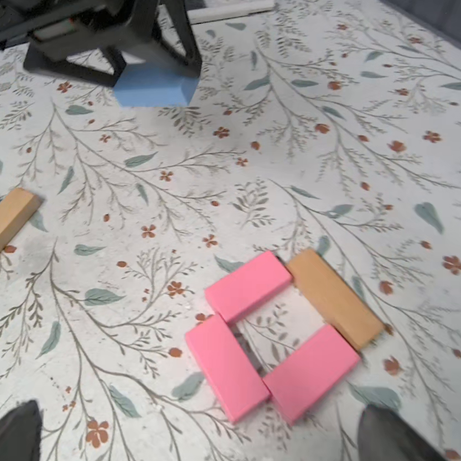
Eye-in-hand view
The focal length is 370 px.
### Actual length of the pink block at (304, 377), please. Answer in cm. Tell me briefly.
Roughly 6.1 cm at its longest.

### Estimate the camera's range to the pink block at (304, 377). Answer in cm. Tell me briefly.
Approximately 23.8 cm.

